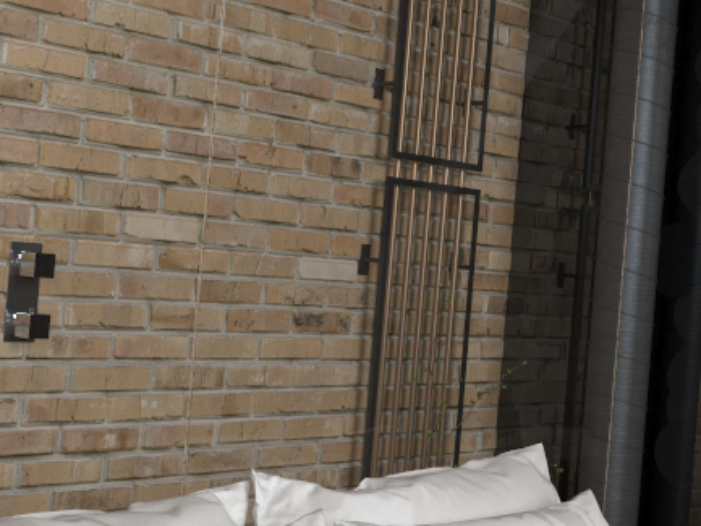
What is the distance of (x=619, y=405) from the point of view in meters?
4.42

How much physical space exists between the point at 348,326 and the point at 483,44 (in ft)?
2.41

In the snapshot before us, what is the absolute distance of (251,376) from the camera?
2755 millimetres

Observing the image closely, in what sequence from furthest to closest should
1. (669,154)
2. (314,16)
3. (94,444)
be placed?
(669,154) > (314,16) > (94,444)

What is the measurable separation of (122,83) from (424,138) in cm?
80

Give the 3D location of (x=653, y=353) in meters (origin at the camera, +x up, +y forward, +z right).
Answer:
(-0.30, 4.62, 0.98)

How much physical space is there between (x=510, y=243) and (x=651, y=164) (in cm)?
127

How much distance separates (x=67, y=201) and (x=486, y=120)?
3.71 feet

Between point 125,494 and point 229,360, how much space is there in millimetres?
319

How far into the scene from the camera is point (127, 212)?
8.27 feet

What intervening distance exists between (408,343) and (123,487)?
772 millimetres

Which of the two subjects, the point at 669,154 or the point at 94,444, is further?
the point at 669,154

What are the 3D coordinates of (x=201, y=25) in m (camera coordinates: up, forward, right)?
(0.43, 2.61, -0.27)

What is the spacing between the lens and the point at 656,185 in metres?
4.44

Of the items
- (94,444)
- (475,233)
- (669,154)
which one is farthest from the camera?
(669,154)

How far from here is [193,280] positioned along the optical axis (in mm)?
2637

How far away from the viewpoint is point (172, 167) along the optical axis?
258 cm

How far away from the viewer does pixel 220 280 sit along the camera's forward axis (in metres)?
2.68

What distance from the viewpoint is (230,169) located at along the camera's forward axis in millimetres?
2684

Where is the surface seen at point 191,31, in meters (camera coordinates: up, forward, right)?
(0.42, 2.60, -0.28)

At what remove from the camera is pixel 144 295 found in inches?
101

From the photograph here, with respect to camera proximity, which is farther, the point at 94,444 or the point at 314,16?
the point at 314,16
